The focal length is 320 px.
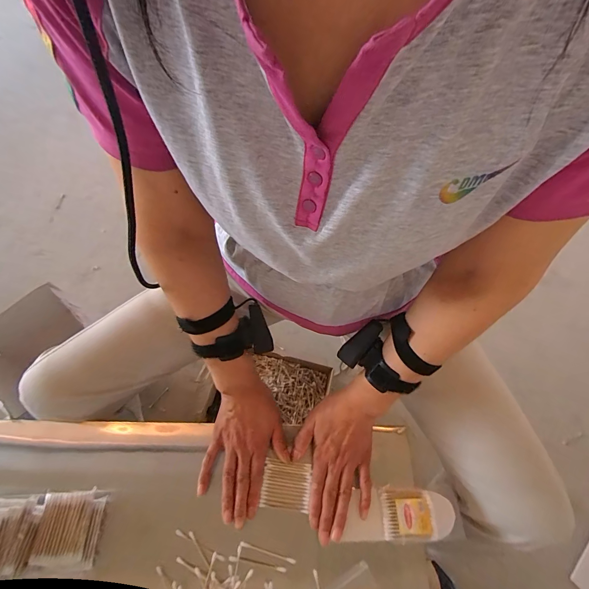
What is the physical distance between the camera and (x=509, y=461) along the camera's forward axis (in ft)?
1.432

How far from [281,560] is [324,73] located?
0.510m

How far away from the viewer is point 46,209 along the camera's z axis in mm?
1254

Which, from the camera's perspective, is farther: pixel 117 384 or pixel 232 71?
pixel 117 384

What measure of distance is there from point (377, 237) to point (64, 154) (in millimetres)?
1766

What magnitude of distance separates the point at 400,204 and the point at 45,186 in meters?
1.604

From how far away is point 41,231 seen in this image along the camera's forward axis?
3.928 ft

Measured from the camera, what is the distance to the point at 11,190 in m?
1.267

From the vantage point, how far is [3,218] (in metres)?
1.187

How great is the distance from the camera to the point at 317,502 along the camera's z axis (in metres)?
0.427

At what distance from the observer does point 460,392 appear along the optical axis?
1.576 ft

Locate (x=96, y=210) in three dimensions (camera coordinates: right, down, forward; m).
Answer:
(-0.799, -0.341, 1.282)

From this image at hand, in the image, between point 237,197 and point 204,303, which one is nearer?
point 237,197

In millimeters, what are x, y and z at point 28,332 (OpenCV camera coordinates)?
(-688, 98, 821)

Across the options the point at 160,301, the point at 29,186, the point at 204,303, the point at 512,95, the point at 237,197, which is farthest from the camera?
the point at 29,186

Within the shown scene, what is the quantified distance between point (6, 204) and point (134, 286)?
2.233ft

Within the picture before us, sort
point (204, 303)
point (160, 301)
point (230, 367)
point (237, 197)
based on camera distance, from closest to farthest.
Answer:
point (237, 197)
point (204, 303)
point (230, 367)
point (160, 301)

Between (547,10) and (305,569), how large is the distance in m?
0.547

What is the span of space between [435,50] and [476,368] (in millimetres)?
457

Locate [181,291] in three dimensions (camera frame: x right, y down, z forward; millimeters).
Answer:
(-126, -4, 353)

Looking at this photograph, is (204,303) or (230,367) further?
(230,367)

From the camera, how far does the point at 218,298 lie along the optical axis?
39.3 cm

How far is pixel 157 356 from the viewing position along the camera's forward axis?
498 millimetres
